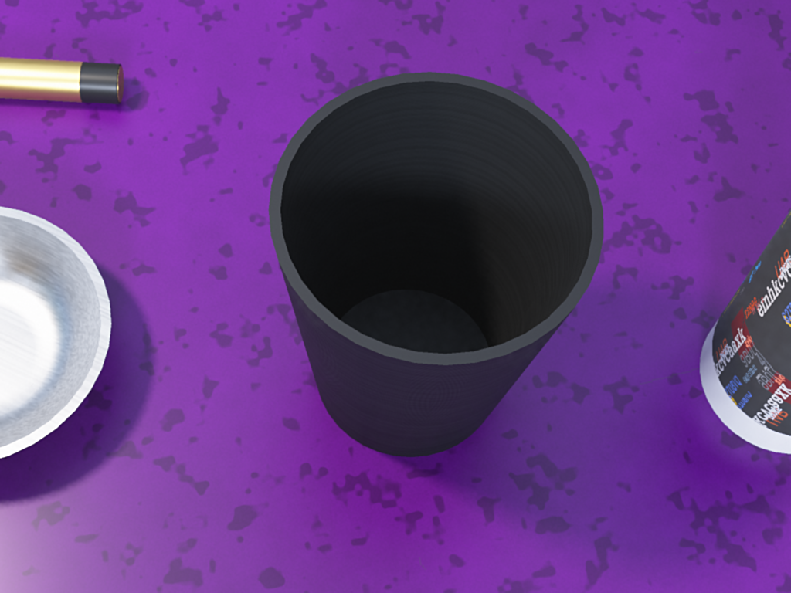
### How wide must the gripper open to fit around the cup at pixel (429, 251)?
8.5 cm

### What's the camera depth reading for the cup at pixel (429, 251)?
42.8 cm

